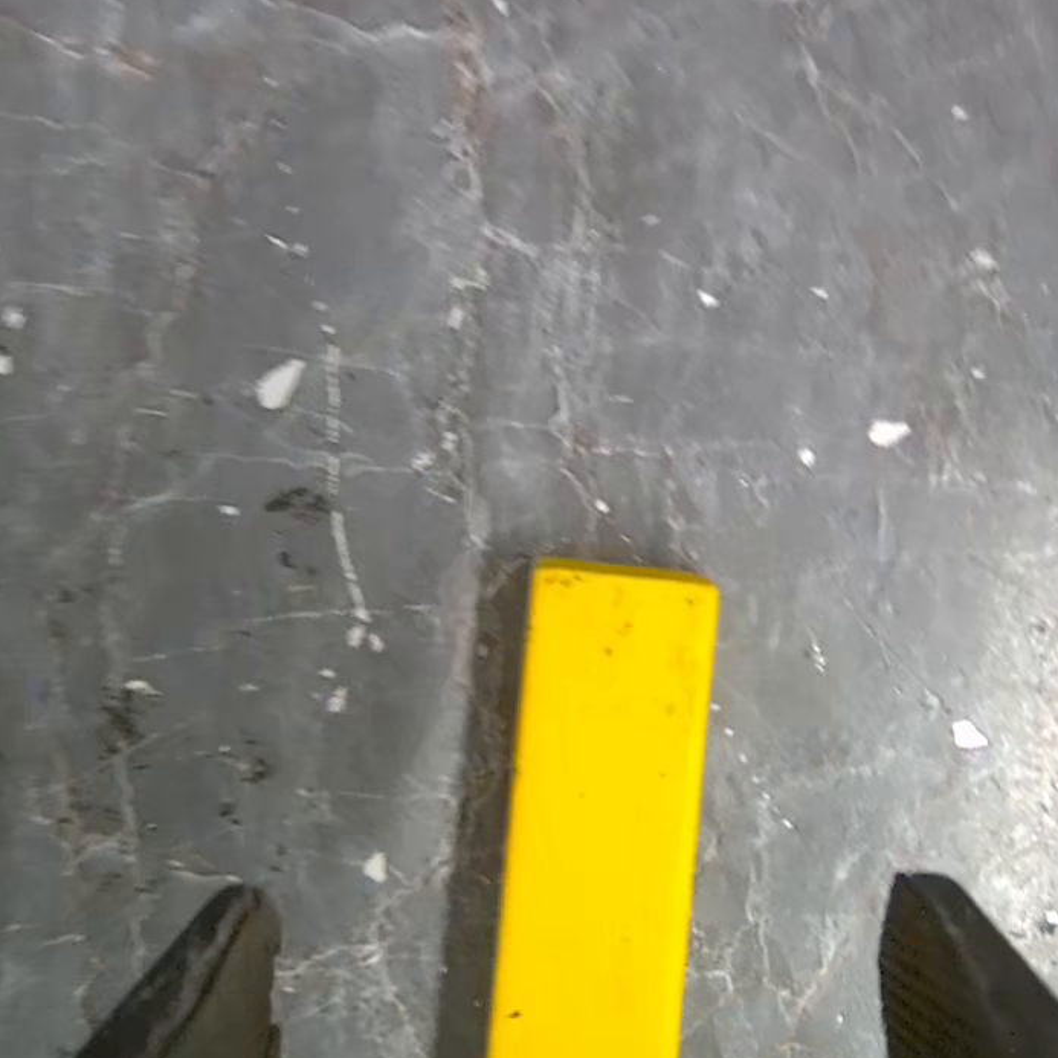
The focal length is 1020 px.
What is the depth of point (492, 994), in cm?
15.6
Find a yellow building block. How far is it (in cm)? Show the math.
Pixel: (620, 638)
Opposite edges: (504, 879), (692, 897)
Apparent size = √((692 - 504)² + (897 - 879)²) = 189 px
Physical size ≈ 2.9 cm
Distance from the camera = focal length · physical size / apparent size = 1020 · 2.9 / 189 = 15.7 cm
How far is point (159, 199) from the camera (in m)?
0.17
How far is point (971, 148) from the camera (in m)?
0.18
